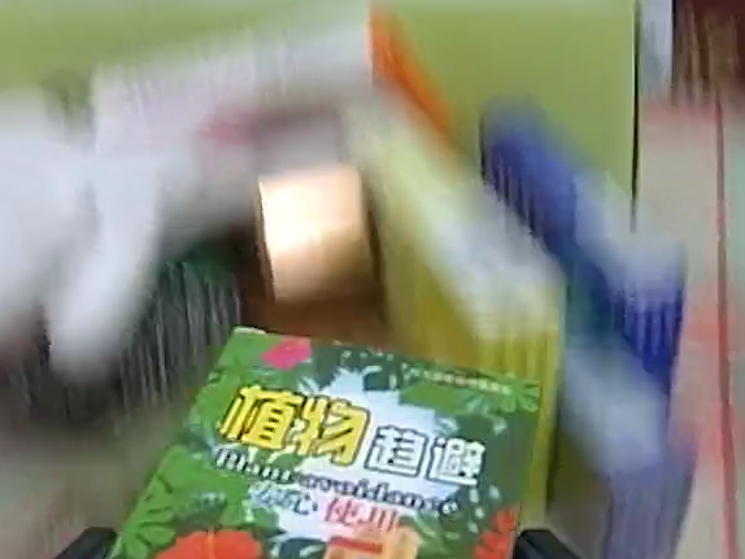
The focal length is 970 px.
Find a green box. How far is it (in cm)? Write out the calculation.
Pixel: (321, 529)
Endpoints: (155, 471), (509, 558)
Apparent size = √((509 − 155)² + (558 − 471)²) = 365 px
Actual size ≈ 5.0 cm
Distance = focal length × actual size ÷ apparent size = 970 × 5.0 ÷ 365 = 13.3 cm
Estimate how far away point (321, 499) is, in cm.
13.0
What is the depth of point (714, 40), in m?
0.45
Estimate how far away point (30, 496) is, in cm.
25.7
